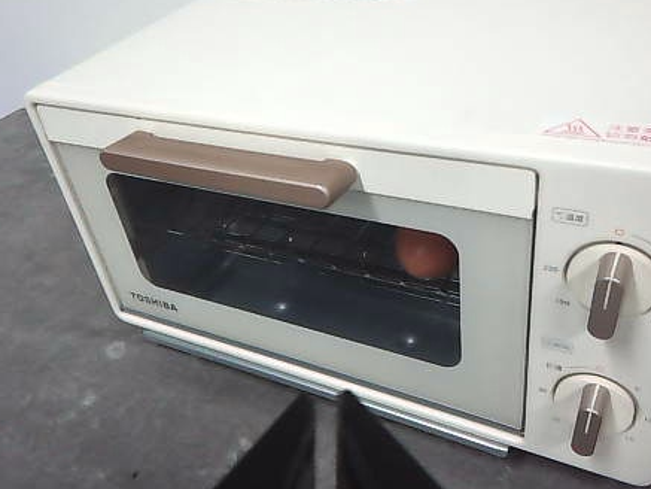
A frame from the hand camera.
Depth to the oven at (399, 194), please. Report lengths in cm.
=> Roughly 30.0 cm
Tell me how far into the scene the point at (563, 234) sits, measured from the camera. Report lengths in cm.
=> Roughly 27.2 cm
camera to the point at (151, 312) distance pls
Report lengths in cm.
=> Roughly 47.0 cm
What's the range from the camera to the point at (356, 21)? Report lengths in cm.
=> Roughly 41.6 cm
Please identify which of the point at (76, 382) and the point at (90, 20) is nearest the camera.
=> The point at (76, 382)
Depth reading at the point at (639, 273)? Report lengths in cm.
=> Roughly 26.3 cm
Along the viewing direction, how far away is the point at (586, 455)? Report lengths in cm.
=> Roughly 31.0 cm
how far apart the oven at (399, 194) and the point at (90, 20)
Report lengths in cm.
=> Roughly 72.7 cm
